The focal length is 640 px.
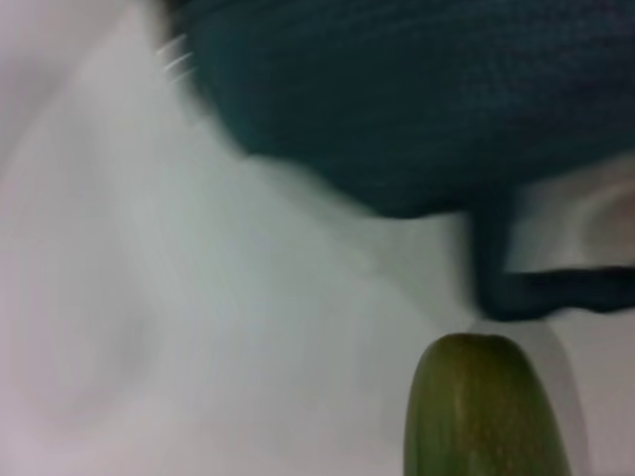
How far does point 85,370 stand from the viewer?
0.958 feet

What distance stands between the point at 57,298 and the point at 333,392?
142 millimetres

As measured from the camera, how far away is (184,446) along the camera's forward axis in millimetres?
267

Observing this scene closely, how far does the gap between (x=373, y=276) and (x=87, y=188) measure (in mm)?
147

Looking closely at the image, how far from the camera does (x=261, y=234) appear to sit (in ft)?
0.893

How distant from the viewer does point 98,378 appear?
0.289m

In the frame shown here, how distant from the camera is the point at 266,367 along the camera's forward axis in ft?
0.854

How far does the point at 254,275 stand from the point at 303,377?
1.87 inches

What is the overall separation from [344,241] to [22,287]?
16.0 cm

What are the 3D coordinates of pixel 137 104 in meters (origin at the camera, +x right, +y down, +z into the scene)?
(-0.085, -0.063, 0.304)

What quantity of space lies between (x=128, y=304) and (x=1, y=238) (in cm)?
7.8

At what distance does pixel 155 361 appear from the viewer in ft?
0.928

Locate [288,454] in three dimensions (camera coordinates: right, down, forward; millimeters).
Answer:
(-11, 84, 251)

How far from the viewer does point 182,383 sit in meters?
0.276

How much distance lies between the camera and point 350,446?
24.3cm

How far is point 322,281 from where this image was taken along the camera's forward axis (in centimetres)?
25.8

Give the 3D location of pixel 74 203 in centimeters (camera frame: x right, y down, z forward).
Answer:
(-11.5, -1.6, 30.8)

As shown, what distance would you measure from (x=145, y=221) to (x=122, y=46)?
0.088 metres
